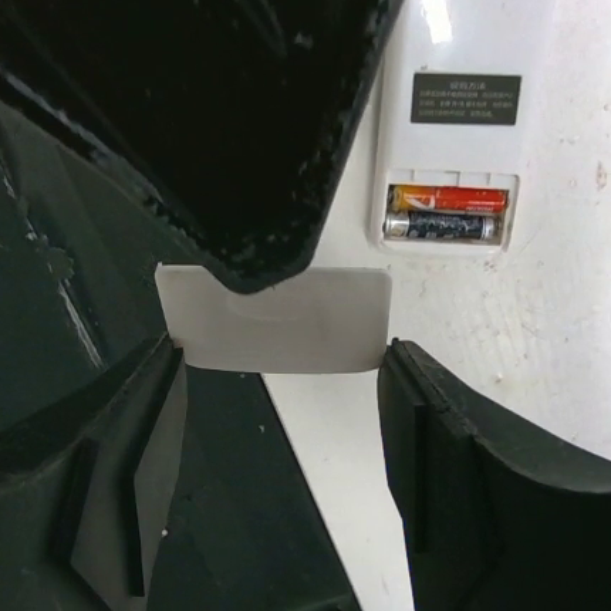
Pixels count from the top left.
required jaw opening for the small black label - 0.6 inches.
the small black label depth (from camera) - 8.4 inches.
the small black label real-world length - 1.4 inches.
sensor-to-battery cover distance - 5.4 inches.
